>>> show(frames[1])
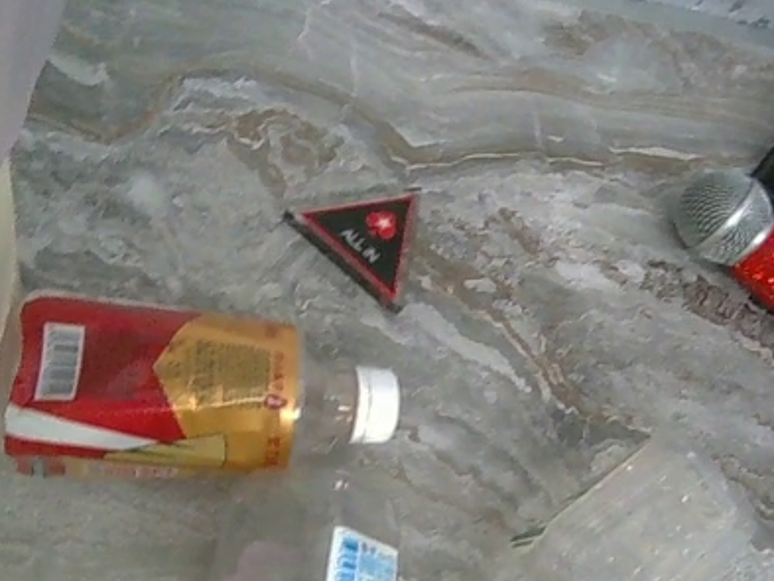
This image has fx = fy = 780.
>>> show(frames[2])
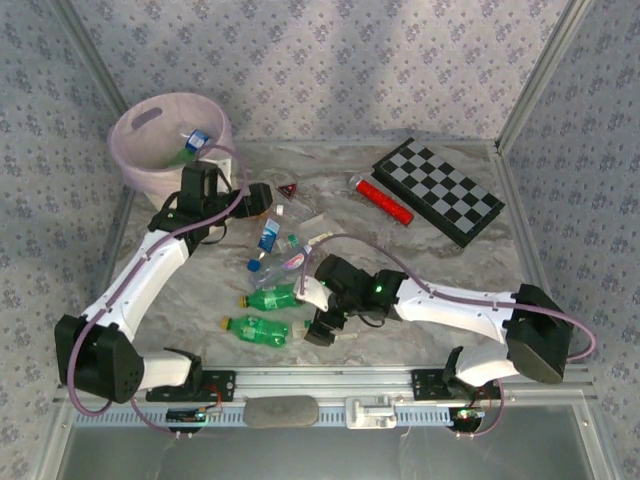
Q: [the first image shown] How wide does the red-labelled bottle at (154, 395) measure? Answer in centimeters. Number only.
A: 5.4
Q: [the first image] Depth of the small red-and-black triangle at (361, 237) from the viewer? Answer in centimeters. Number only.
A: 36.1
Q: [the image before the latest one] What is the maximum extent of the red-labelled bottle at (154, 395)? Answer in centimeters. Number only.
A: 12.8
